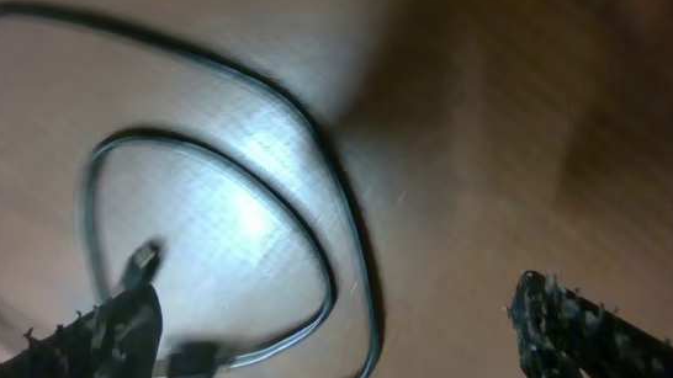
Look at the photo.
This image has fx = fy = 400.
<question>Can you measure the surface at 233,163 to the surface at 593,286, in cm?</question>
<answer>12.8</answer>
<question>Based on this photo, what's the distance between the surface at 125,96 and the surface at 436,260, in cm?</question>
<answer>12.5</answer>
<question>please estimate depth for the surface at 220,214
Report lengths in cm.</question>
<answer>15.2</answer>
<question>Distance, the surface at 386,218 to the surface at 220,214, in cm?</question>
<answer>6.3</answer>
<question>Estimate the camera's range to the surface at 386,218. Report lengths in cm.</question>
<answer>13.9</answer>
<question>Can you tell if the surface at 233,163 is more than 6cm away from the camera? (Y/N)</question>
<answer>Y</answer>
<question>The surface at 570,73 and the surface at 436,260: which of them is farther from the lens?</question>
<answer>surface at 436,260</answer>
